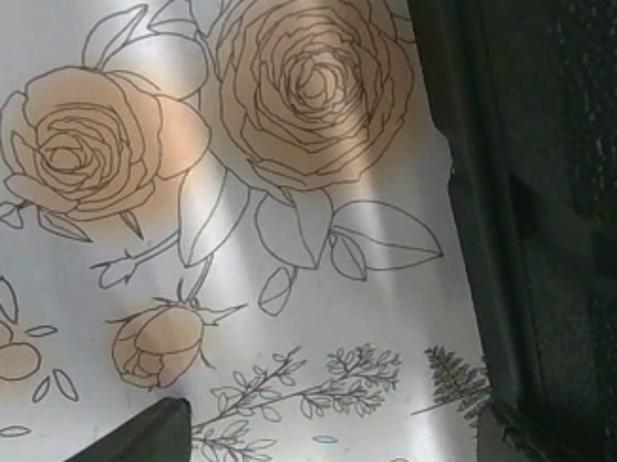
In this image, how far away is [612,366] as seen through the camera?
3.90 inches

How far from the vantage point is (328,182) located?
14.3 centimetres

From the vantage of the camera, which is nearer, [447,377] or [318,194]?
[318,194]

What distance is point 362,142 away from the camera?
0.143 m

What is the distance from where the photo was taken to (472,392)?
0.167 m

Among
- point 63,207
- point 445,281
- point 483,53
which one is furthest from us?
point 445,281

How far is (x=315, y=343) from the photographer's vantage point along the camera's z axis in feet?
0.499

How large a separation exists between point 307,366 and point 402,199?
40mm

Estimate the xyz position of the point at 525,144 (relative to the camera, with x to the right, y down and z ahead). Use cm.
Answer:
(3.0, -1.2, 10.1)

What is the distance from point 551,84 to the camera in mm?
92

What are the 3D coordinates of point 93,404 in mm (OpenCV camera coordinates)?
(-42, 34, 143)

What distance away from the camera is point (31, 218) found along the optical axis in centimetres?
13.0

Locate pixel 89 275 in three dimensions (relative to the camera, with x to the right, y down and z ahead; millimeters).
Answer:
(-39, 8, 135)

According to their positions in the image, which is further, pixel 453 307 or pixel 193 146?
pixel 453 307

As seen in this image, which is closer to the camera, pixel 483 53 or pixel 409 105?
pixel 483 53

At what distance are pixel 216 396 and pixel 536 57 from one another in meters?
0.092

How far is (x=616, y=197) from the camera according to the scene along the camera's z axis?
0.297 feet

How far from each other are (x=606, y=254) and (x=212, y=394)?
0.086 metres

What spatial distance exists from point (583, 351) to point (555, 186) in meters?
0.025

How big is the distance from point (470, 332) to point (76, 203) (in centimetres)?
8.7

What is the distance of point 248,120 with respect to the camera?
13.6 centimetres

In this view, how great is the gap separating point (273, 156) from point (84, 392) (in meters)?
0.058

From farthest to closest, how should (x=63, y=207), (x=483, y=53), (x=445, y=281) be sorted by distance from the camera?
(x=445, y=281) > (x=63, y=207) > (x=483, y=53)
